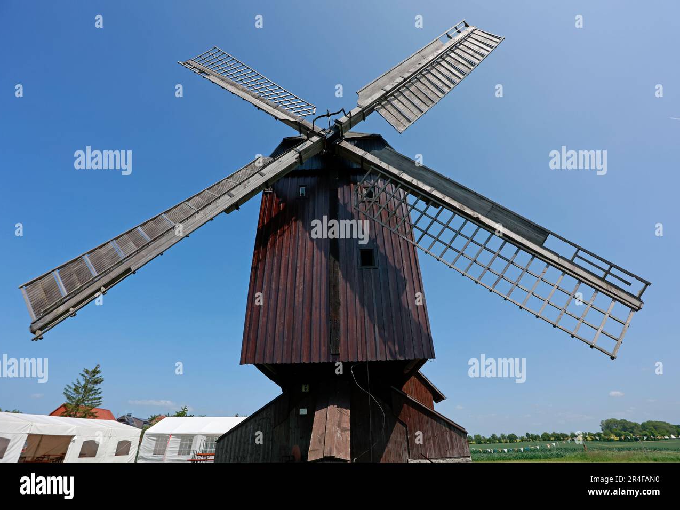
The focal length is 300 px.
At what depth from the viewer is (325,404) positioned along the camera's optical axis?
789 centimetres

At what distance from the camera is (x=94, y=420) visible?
1908cm

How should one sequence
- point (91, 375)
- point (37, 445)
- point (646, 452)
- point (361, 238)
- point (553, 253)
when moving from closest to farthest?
1. point (553, 253)
2. point (361, 238)
3. point (646, 452)
4. point (37, 445)
5. point (91, 375)

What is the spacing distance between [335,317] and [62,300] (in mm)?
6071

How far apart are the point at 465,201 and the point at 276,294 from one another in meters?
6.25

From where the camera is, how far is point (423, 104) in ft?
36.4

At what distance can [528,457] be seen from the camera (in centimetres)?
1905

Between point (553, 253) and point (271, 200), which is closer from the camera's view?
point (553, 253)

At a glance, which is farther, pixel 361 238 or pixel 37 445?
pixel 37 445

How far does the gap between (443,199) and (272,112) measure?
722 cm

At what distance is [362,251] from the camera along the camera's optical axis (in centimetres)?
971

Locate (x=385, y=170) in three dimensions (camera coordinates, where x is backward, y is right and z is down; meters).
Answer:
(-9.84, 1.50, -2.74)

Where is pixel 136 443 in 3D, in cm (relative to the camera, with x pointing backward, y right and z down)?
(-2047, -1378, 1277)

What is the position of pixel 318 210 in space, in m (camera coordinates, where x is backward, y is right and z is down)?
(-10.31, -0.72, -1.50)

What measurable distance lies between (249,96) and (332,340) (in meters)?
9.89

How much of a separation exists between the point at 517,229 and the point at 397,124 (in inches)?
211

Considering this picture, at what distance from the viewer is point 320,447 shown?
21.6ft

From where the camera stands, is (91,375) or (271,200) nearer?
(271,200)

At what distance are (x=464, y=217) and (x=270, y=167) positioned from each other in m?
6.24

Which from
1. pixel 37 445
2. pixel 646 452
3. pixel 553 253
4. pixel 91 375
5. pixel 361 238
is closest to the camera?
pixel 553 253

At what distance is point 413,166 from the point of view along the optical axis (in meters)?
9.94

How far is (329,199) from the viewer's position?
1038 cm

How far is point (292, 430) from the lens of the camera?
8.88m
